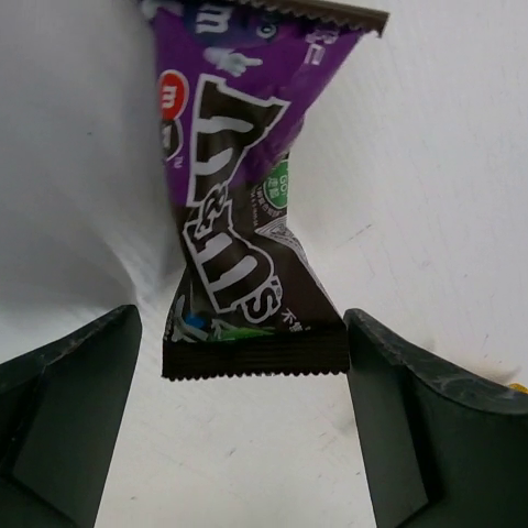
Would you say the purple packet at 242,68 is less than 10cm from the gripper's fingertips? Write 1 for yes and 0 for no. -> 1
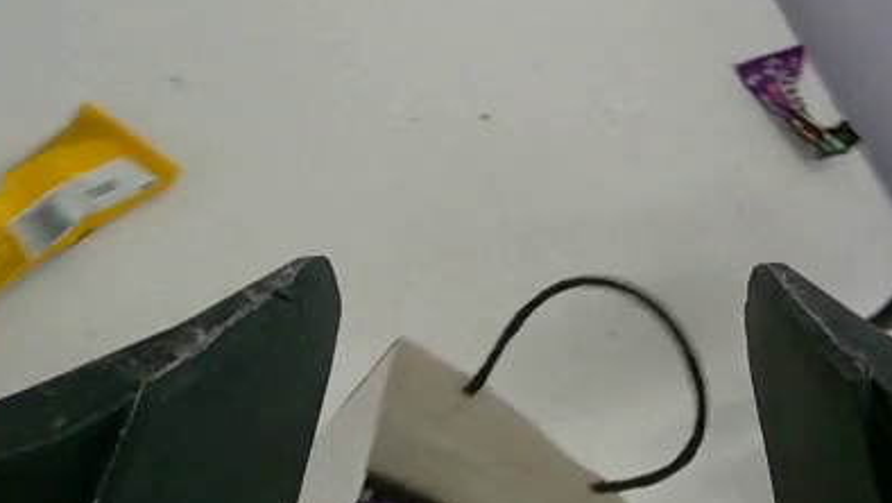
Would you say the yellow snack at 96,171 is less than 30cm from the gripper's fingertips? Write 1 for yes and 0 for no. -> 0
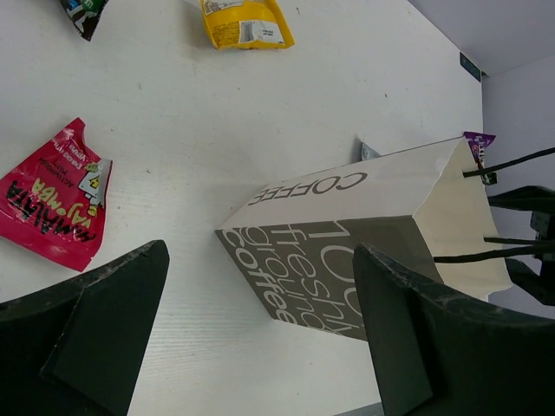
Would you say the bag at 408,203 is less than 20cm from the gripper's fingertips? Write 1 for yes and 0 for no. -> 1
